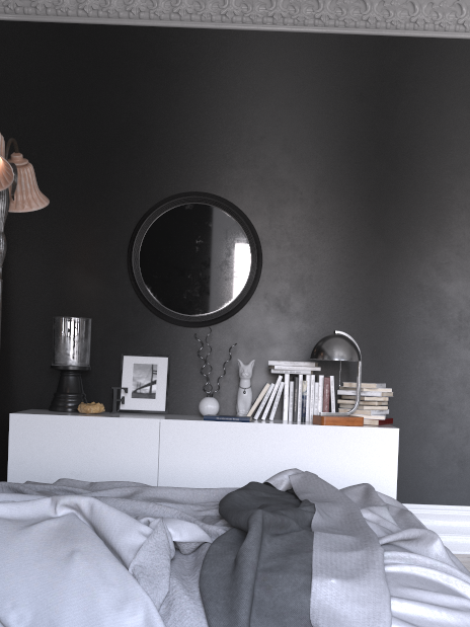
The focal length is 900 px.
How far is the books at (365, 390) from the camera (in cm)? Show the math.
Edges: (338, 390), (392, 390)
Actual size ≈ 36.2 cm
Size in the image = 392 - 338 = 54 px
Depth = focal length × actual size / size in the image = 900 × 36.2 / 54 = 603.3 cm
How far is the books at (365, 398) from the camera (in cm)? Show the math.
Edges: (339, 398), (389, 398)
Actual size ≈ 32.9 cm
Size in the image = 389 - 339 = 50 px
Depth = focal length × actual size / size in the image = 900 × 32.9 / 50 = 592.2 cm
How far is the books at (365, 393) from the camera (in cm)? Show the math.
Edges: (337, 392), (393, 392)
Actual size ≈ 37.0 cm
Size in the image = 393 - 337 = 56 px
Depth = focal length × actual size / size in the image = 900 × 37.0 / 56 = 594.6 cm
